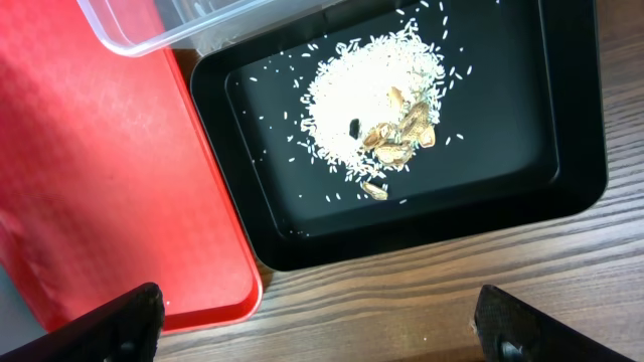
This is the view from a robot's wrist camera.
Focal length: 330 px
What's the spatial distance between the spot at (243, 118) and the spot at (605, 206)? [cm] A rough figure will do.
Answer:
31 centimeters
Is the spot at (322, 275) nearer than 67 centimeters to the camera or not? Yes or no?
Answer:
yes
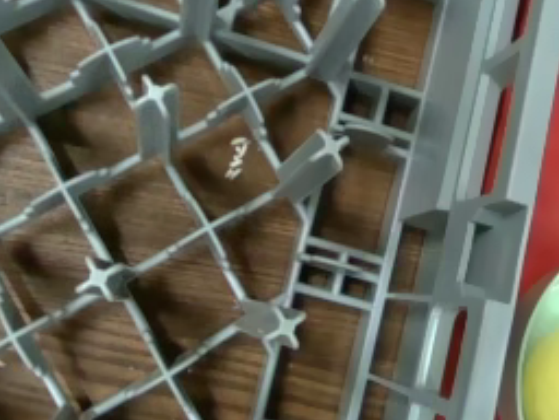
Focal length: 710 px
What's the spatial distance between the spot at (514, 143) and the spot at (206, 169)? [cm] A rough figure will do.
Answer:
13 centimeters
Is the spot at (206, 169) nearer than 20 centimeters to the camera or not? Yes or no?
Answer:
no
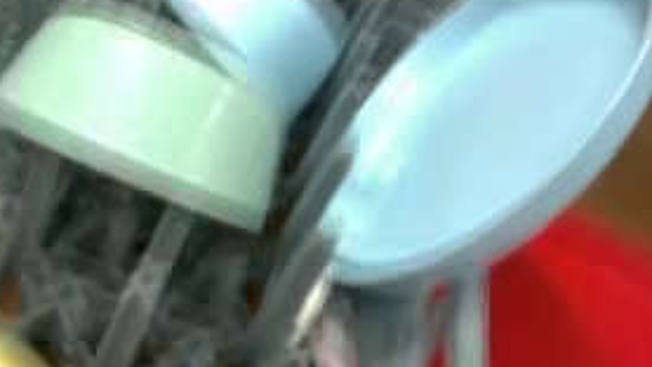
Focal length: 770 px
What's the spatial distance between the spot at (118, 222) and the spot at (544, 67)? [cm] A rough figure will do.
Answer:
20 centimeters
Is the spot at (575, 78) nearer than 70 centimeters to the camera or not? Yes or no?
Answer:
yes
